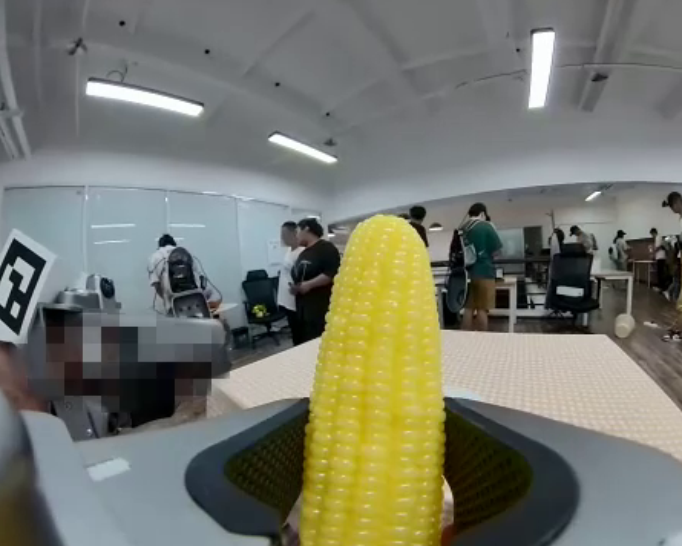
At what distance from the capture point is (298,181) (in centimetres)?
448.8

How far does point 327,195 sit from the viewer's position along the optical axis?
201.49 inches

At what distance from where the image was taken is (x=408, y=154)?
3.85 meters

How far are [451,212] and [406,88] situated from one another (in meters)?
3.88

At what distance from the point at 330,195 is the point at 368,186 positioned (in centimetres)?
102.8

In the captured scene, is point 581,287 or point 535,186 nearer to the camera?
point 581,287

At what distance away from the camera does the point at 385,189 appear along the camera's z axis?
165.52 inches

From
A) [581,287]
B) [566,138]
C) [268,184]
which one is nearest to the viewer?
[581,287]

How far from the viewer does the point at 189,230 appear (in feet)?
9.83

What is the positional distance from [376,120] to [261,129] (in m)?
1.95

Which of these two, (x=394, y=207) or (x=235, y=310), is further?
(x=394, y=207)

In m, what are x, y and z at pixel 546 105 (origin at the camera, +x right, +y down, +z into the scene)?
(3.025, -2.668, 2.265)

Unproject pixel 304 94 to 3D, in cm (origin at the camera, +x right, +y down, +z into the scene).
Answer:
(-60.6, -257.4, 292.7)

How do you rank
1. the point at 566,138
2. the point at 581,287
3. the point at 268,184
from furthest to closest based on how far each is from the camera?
the point at 268,184 > the point at 566,138 > the point at 581,287

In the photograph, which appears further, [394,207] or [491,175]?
[394,207]

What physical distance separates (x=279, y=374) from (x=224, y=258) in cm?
312.3

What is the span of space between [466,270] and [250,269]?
3.14 metres

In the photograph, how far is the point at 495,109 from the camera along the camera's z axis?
2.80m

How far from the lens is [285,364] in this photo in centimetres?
78.4

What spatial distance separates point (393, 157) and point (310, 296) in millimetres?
3406

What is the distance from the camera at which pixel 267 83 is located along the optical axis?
2.66m

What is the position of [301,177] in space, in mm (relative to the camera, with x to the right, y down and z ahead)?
(-833, -1925, 4537)

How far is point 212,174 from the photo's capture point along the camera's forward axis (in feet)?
10.68
